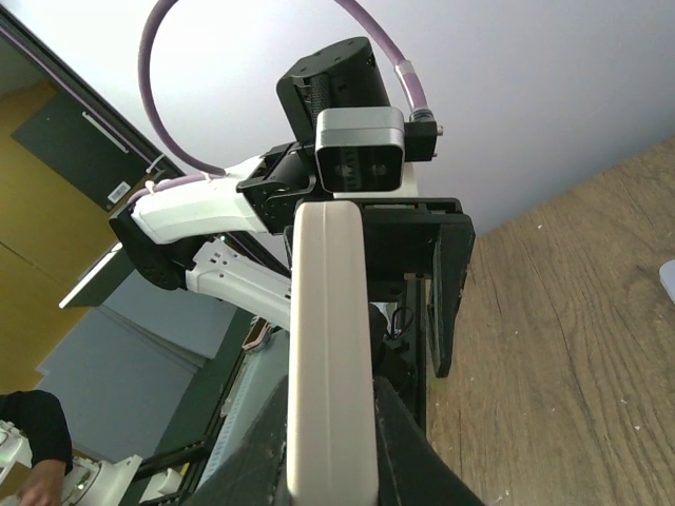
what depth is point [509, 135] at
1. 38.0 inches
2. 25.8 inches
2
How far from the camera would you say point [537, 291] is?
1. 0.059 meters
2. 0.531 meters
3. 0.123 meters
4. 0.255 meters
2
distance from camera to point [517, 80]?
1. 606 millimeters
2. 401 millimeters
1
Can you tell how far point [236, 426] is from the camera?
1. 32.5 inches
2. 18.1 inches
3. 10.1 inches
1
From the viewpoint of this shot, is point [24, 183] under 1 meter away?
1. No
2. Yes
1
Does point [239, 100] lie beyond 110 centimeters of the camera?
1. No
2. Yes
1
